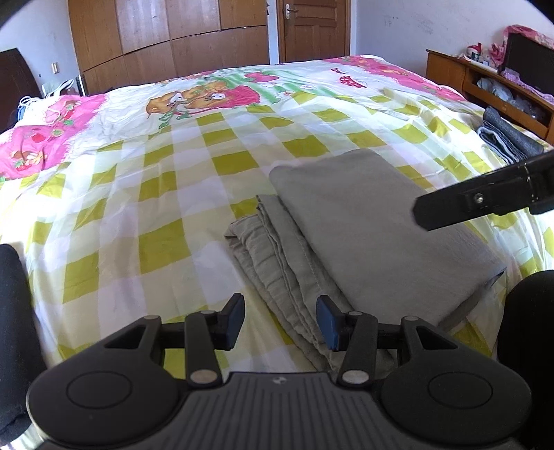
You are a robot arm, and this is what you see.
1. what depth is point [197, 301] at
The camera is 210mm from point [197, 301].
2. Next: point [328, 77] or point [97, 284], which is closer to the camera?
Closer: point [97, 284]
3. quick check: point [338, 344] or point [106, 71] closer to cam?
Going with point [338, 344].
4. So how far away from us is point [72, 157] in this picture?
That's 427mm.
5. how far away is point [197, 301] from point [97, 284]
About 118mm.
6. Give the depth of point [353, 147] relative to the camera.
Looks like 373mm.
